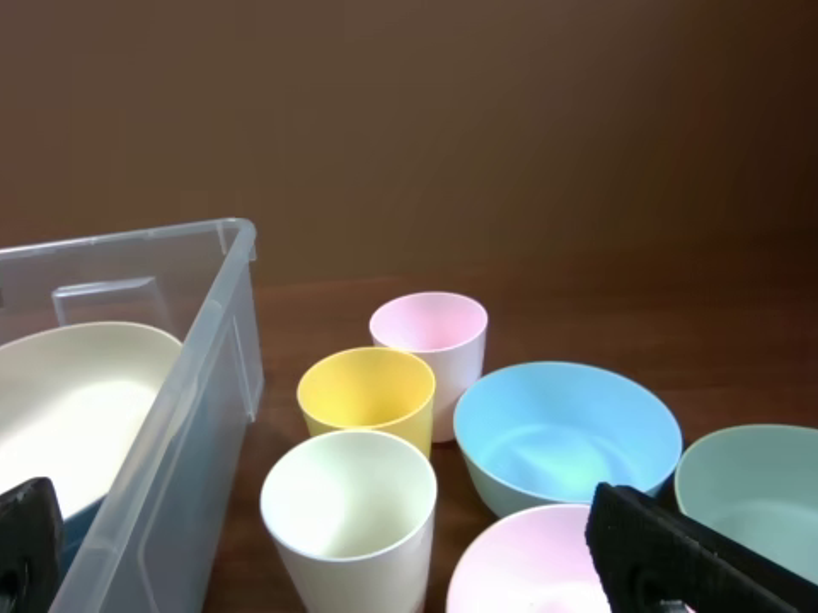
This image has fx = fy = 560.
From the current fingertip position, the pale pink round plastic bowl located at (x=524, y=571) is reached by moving nine centimetres right, fifteen centimetres down and eleven centimetres forward.
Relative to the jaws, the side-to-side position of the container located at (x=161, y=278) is fifteen centimetres left.
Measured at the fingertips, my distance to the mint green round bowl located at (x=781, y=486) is thirty-one centimetres.
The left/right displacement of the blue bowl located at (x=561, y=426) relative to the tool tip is fourteen centimetres right.
